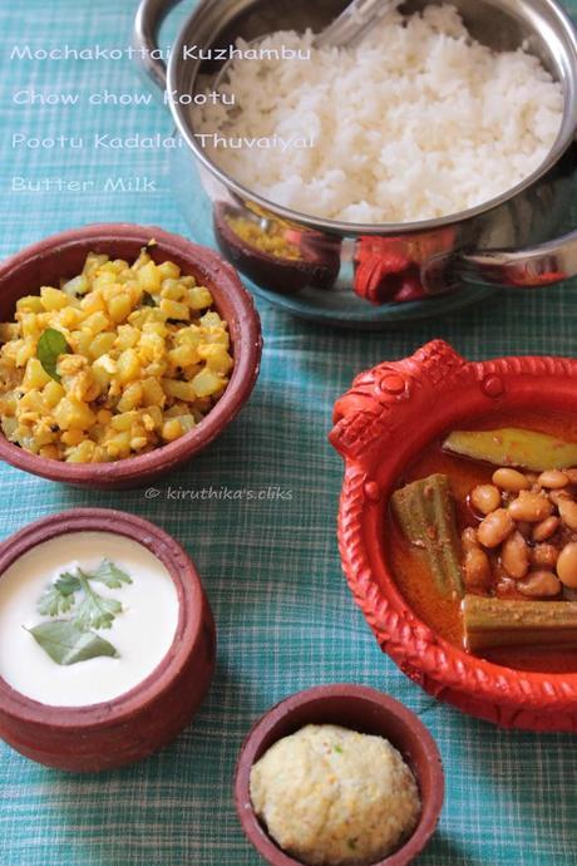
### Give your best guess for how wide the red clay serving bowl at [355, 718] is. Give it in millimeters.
Probably around 83 mm.

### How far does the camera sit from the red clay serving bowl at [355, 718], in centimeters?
It's about 74.1 cm away.

